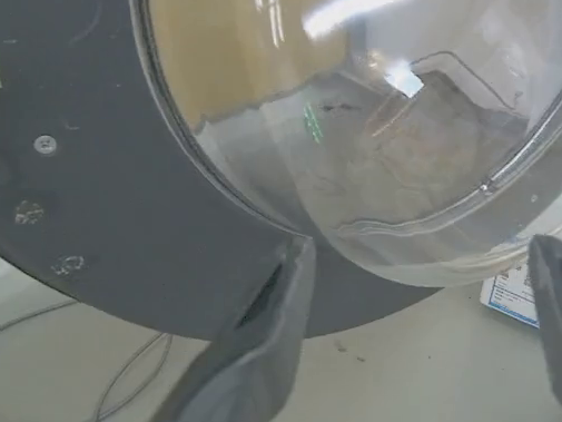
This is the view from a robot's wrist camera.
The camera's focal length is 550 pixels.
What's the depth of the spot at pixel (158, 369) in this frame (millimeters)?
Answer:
724 mm
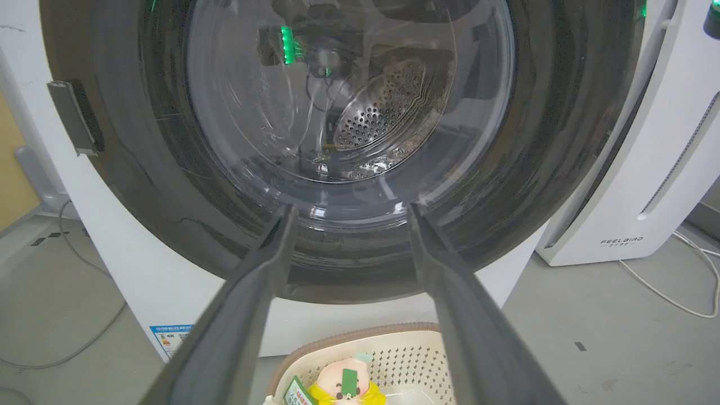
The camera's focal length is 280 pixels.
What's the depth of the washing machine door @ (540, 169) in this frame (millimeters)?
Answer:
298 mm
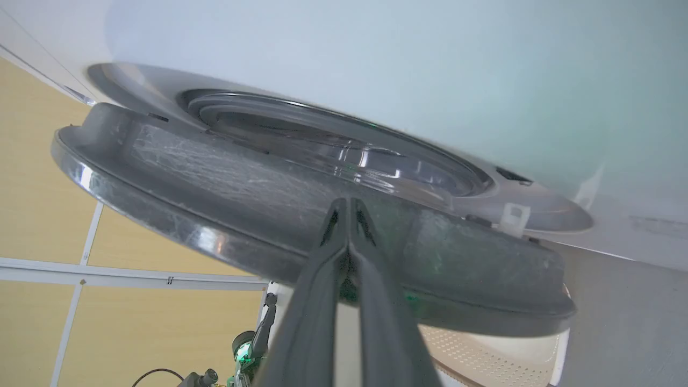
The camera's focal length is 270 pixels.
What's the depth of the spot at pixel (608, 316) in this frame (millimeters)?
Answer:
425 mm
